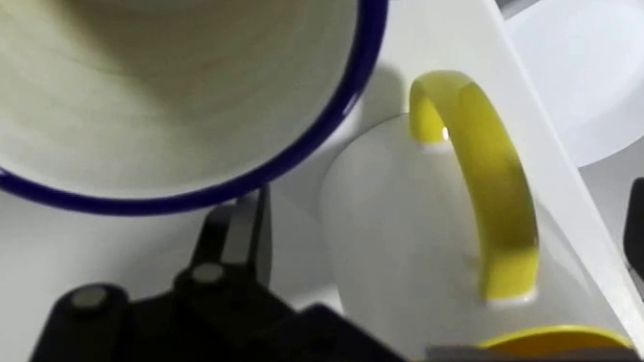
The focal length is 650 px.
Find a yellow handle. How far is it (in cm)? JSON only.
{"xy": [453, 112], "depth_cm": 18.3}
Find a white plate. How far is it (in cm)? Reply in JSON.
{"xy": [611, 38], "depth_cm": 48.7}
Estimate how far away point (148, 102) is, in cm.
16.9
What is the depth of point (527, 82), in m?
0.25
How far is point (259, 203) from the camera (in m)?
0.15
